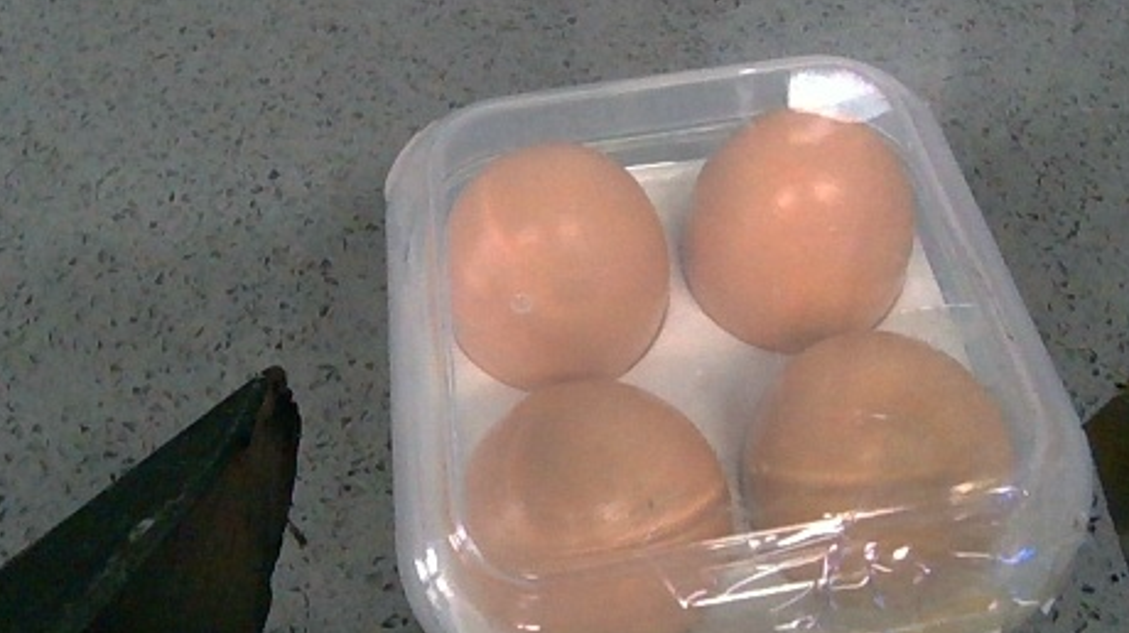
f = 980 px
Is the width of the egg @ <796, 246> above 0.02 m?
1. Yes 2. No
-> 1
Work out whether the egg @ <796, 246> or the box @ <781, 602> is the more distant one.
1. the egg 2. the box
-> 1
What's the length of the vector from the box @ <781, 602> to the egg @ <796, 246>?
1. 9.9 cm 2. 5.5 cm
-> 2
